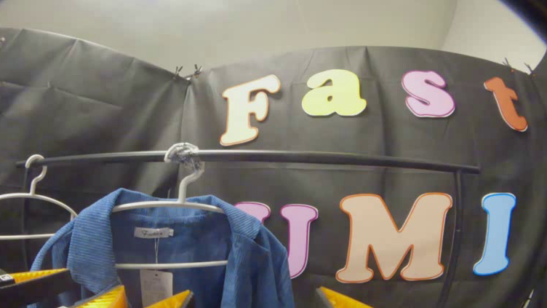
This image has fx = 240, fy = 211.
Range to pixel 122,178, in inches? 27.2 inches
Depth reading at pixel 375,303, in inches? 20.0 inches
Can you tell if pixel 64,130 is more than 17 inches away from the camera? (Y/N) Y
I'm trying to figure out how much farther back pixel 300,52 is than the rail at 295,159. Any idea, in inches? 27.9 inches
